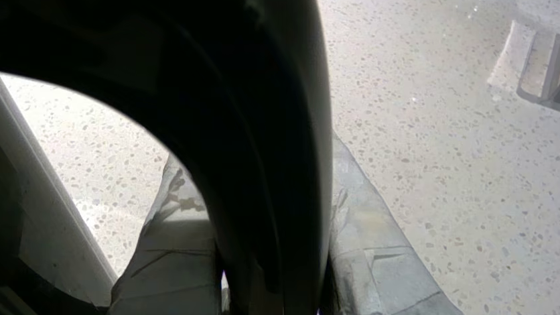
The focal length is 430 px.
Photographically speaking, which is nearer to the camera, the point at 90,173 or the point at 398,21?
the point at 90,173

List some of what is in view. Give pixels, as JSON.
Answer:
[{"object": "loop handle", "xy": [276, 183]}]

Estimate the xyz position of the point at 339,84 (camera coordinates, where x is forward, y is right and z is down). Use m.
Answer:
(0.351, 0.046, -0.058)

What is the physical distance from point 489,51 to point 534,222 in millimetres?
176

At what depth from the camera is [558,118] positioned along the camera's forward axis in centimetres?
34.9

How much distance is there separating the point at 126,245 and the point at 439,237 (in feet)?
0.60

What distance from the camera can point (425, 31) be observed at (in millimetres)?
410

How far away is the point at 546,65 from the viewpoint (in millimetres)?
390

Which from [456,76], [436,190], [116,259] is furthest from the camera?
[456,76]

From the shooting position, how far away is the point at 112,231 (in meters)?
0.25

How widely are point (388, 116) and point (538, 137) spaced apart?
10.6cm

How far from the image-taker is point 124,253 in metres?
0.24

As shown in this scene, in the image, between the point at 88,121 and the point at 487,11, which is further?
the point at 487,11

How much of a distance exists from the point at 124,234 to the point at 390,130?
0.650 ft

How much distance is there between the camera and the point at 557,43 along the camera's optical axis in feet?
1.35

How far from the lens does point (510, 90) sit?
0.36 meters

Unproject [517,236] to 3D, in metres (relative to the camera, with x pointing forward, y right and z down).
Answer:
(0.276, 0.140, 0.047)

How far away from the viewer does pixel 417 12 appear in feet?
1.41
